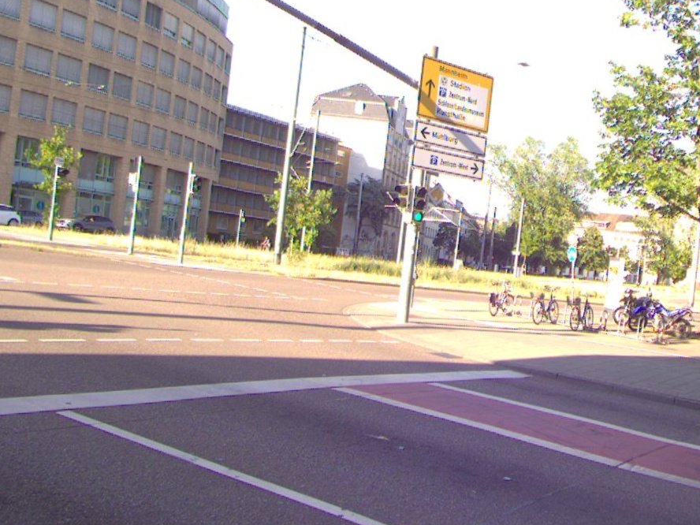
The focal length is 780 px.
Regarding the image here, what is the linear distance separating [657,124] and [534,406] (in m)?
18.6

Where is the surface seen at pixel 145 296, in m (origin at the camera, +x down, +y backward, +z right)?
(0.67, -16.93, -4.08)

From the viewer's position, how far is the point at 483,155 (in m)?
18.5

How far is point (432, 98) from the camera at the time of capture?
17.7 meters

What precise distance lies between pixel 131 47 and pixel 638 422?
72.5m

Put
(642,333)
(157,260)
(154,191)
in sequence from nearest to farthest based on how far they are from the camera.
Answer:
(642,333) → (157,260) → (154,191)

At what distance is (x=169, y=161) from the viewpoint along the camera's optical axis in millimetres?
81254

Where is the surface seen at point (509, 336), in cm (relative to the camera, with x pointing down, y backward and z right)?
(170, -1821, 382)

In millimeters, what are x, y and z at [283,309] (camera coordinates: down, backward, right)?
(1039, -18416, -1447)

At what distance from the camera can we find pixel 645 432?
848 cm

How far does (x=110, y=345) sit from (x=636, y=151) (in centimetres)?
2336

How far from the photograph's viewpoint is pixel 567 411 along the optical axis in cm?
921

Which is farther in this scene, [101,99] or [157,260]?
[101,99]

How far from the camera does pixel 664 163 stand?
26.9 metres

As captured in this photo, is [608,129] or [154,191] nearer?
[608,129]

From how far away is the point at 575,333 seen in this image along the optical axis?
72.9 feet

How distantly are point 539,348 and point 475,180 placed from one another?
4697 mm

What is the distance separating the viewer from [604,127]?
2824cm

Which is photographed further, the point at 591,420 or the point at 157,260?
the point at 157,260

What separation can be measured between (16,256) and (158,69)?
58.0 m

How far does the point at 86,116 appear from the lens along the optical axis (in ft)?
234

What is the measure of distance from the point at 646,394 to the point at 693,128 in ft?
53.3

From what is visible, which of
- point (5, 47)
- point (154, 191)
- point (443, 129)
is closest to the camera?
point (443, 129)
